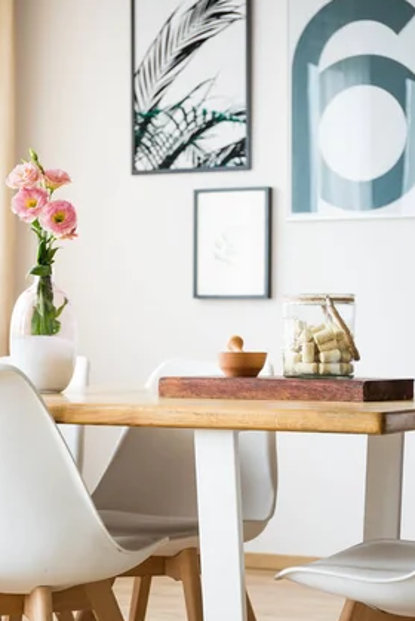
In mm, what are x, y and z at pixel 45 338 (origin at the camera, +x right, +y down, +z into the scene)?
(-322, 56, 2540)

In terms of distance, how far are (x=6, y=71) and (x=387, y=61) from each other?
1491 mm

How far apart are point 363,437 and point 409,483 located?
0.23 m

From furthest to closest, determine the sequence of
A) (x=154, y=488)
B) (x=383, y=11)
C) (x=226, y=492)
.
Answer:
(x=383, y=11) → (x=154, y=488) → (x=226, y=492)

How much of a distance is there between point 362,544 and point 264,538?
2.41 meters

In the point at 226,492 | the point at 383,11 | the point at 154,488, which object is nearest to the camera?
the point at 226,492

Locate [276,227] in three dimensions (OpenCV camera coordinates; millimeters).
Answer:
(251, -302, 4652)

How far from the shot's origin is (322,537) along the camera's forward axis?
180 inches

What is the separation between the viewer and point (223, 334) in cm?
474

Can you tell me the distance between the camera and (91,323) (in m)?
4.93

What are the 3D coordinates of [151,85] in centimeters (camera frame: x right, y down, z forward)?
(-21, -85, 483)

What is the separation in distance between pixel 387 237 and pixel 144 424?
2649mm

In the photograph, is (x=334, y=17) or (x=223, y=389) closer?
(x=223, y=389)

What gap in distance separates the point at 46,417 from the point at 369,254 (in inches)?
105

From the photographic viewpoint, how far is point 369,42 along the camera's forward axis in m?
4.48

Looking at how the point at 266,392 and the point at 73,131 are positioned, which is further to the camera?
the point at 73,131

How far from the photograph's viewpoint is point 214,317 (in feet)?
15.6

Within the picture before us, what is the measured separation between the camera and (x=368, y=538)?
2.51 m

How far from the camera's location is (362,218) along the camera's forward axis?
4.50 meters

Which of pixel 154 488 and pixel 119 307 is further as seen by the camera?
pixel 119 307

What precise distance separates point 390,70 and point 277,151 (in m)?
0.50

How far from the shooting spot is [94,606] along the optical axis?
88.0 inches

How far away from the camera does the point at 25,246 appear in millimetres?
5052
